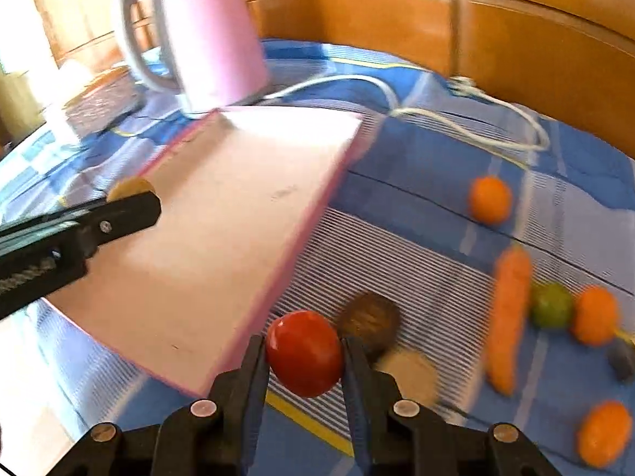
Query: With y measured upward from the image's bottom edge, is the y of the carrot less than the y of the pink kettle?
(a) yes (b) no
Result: (a)
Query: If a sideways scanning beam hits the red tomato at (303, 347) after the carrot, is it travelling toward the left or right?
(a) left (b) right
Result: (a)
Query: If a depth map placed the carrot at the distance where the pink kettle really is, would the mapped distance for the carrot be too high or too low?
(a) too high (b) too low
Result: (a)
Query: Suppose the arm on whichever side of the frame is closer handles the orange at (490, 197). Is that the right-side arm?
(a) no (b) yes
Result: (b)
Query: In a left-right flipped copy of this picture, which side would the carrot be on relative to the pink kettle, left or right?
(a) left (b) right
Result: (a)
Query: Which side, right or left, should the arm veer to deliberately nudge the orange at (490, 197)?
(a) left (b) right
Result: (b)
